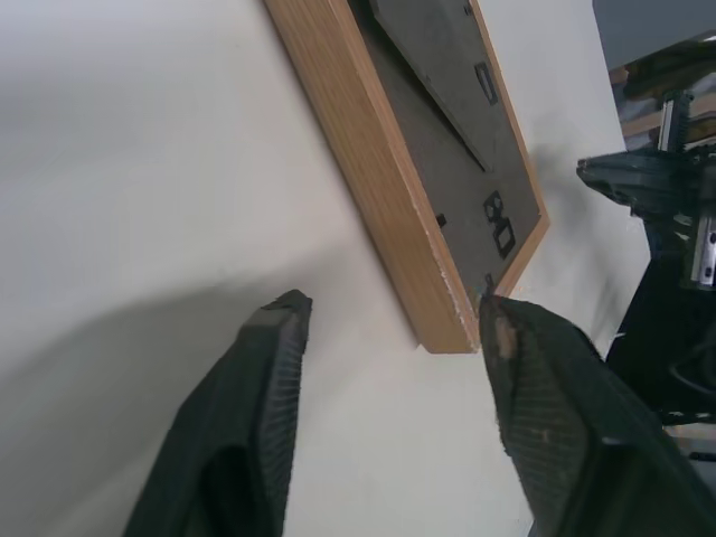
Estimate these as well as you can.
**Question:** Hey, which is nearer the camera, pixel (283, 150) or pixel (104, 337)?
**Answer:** Looks like pixel (104, 337).

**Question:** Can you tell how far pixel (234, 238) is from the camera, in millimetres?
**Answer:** About 114 millimeters from the camera.

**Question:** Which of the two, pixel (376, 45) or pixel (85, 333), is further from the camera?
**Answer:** Pixel (376, 45) lies farther out.

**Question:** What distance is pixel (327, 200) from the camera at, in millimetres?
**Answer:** Depth: 146 millimeters.

